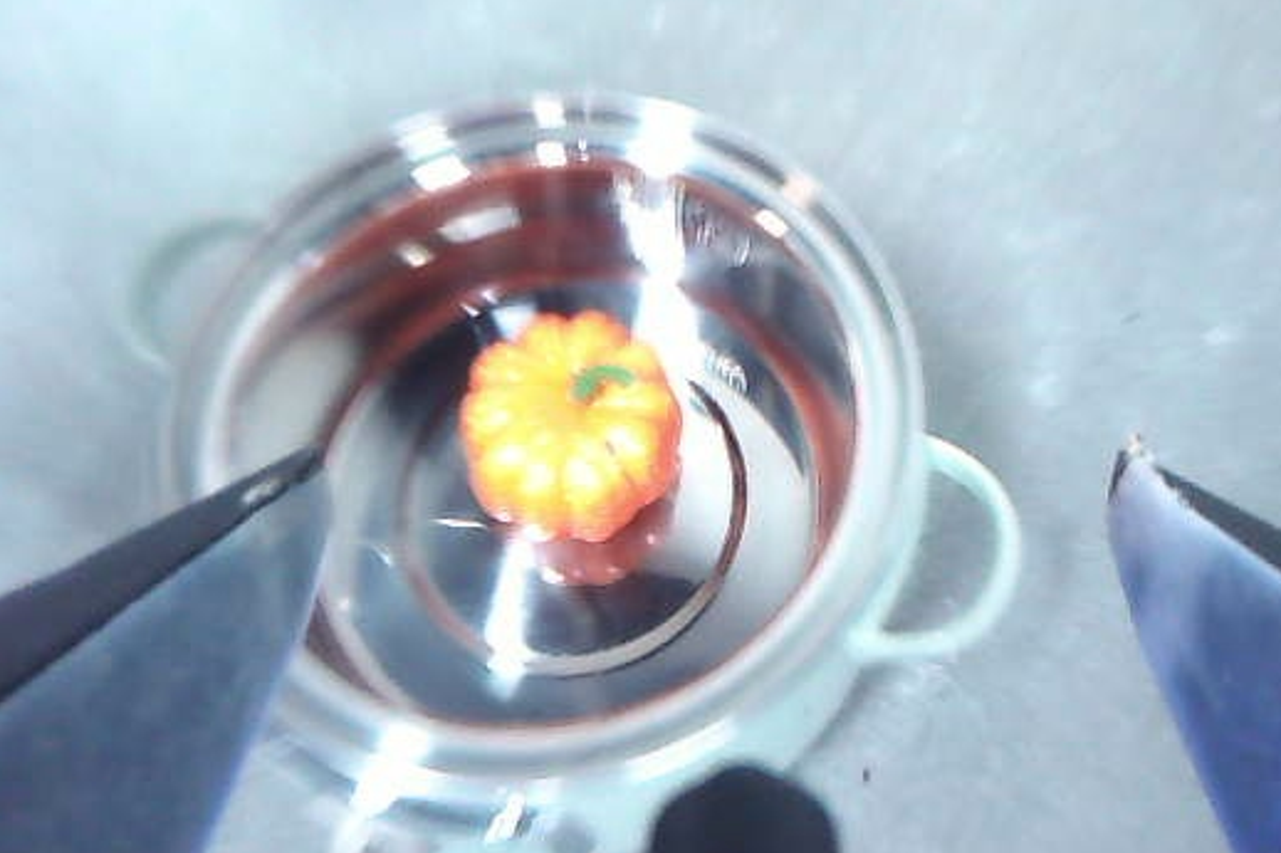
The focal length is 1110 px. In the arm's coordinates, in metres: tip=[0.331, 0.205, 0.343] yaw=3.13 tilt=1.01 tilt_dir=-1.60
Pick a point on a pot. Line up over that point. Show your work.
Pot: pixel (889, 391)
Spot straight below the gripper: (686, 818)
Offset right in the image ≈ 0.061 m
Offset up in the image ≈ 0.119 m
Image right, in the arm's axes = (cos(yaw), sin(yaw)) = (cos(3.13), sin(3.13)) = (-1.000, 0.012)
Image up, in the arm's axes = (-sin(yaw), cos(yaw)) = (-0.012, -1.000)
Move = offset right × image right + offset up × image up = 0.061 × (-1.000, 0.012) + 0.119 × (-0.012, -1.000) = (-0.062, -0.118) m
Goal = tip + move = (0.331, 0.205) + (-0.062, -0.118) = (0.269, 0.087) m
Length of the move = √((-0.062)² + (-0.118)²) = 0.133 m
Already lined up (within 0.02 m)? 0.133 ≥ 0.02, so no
